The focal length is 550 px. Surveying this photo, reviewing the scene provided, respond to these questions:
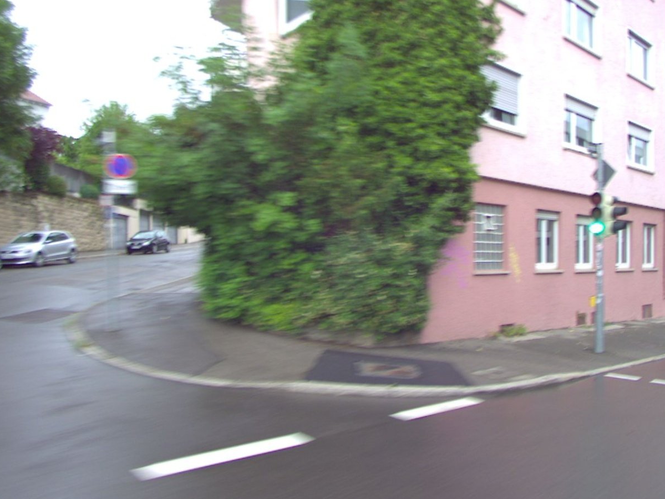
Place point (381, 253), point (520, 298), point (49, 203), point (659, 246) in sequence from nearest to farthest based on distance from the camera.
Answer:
1. point (381, 253)
2. point (520, 298)
3. point (659, 246)
4. point (49, 203)

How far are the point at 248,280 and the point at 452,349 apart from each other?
3900mm

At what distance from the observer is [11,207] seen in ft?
91.7

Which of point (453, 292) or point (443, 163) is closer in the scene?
point (443, 163)

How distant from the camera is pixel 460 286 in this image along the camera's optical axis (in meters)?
11.5

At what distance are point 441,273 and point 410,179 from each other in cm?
192

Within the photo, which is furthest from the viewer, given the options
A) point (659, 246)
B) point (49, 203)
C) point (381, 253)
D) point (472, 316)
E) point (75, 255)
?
point (49, 203)

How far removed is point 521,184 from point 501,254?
1.79 meters

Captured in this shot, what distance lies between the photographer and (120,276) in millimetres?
18143

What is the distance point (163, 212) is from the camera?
43.1ft

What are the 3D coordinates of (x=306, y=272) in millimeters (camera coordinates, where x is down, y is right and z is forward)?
(455, -535, 11287)

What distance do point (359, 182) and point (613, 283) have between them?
9.89 meters

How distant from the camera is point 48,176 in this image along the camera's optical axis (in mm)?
31957

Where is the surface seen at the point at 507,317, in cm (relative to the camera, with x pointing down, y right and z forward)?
(151, 403, 1270)

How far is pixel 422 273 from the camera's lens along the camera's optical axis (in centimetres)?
1095

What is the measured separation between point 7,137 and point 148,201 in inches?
592

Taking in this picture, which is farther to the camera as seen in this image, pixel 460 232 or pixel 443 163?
pixel 460 232

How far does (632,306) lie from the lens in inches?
693

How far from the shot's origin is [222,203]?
411 inches

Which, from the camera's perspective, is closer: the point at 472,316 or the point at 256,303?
the point at 256,303

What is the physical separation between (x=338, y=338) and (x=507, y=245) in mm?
5271

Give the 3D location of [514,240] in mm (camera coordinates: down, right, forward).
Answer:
(-196, 4251, 12952)

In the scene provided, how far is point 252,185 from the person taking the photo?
11.3 metres
